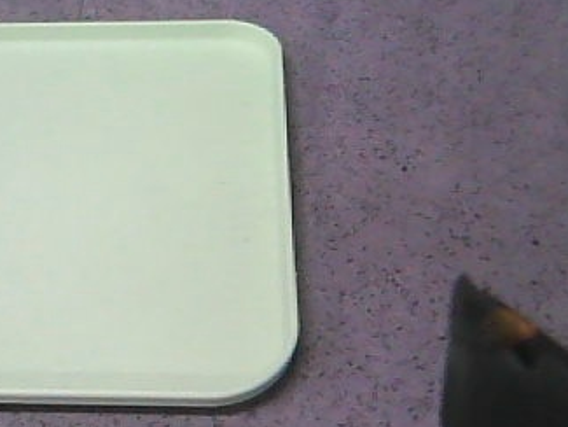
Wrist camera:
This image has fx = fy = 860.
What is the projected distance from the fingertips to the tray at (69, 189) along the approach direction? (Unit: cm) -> 28.9
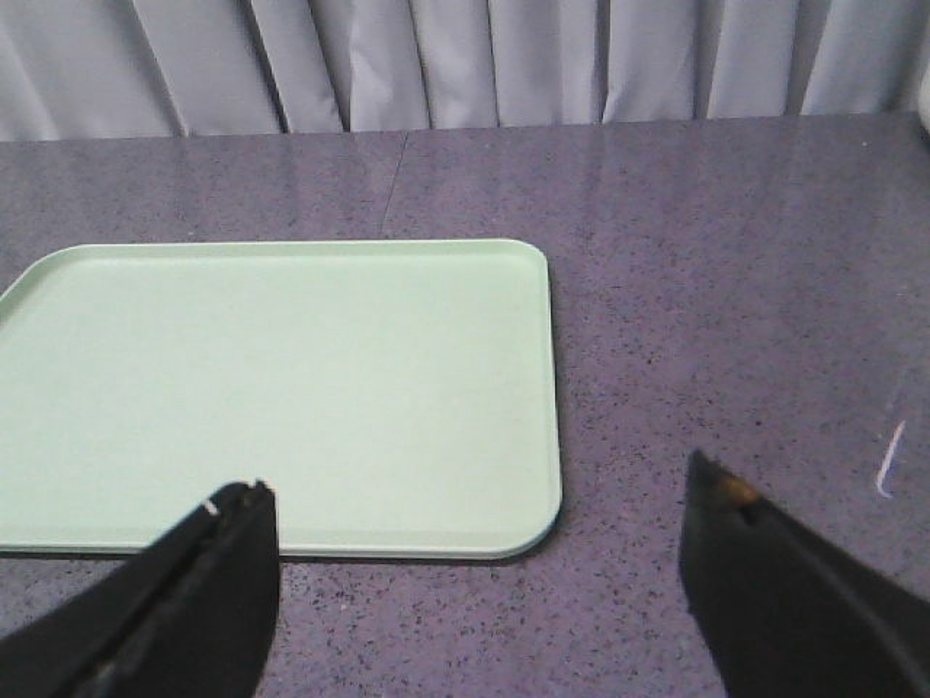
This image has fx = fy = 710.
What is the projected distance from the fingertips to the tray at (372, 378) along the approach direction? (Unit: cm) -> 29.0
